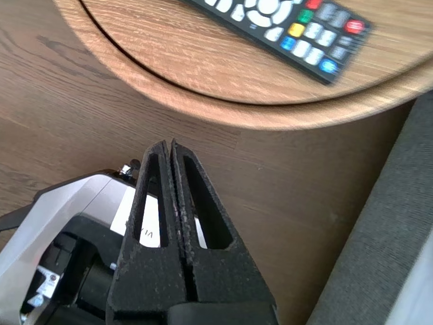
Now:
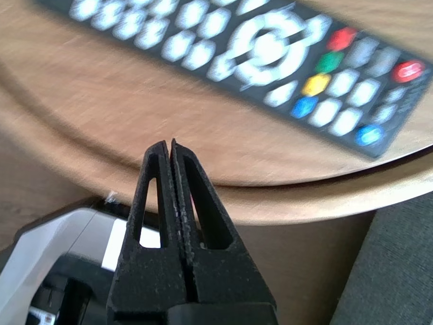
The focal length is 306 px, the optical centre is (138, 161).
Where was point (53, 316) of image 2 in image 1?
[58, 276]
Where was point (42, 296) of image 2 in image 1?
[50, 254]
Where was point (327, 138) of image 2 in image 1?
[302, 67]
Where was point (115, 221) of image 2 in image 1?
[127, 188]
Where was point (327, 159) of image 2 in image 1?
[301, 88]
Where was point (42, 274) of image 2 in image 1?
[54, 233]
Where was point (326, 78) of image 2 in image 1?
[303, 26]
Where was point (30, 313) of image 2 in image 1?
[37, 270]
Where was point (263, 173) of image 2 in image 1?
[259, 93]
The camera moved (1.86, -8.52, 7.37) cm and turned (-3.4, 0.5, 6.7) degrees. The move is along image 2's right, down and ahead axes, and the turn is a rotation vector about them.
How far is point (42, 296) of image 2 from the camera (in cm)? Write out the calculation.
Match in image 1: (50, 254)
Lens distortion: small
Corrected for the turn = (50, 254) rotated by (3.4, -0.5, -6.7) degrees = (59, 244)
Parallax in y = 244 - 296 = -52 px
Pixels from centre = 244 - 161 = 83 px
Depth = (focal length · move down - pixels from centre · move ahead) / parallax = (306 · (-8.52) - 83 · 7.37) / (-52) = (-2607.12 - 611.71) / (-52) = -3218.83 / (-52) = 61.9 cm
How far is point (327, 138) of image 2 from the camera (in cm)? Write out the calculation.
Match in image 1: (302, 67)
Lens distortion: small
Corrected for the turn = (302, 67) rotated by (3.4, -0.5, -6.7) degrees = (289, 28)
Parallax in y = 28 - 138 = -110 px
Pixels from centre = 28 - 161 = -133 px
Depth = (focal length · move down - pixels from centre · move ahead) / parallax = (306 · (-8.52) - (-133) · 7.37) / (-110) = (-2607.12 - (-980.21)) / (-110) = -1626.91 / (-110) = 14.8 cm
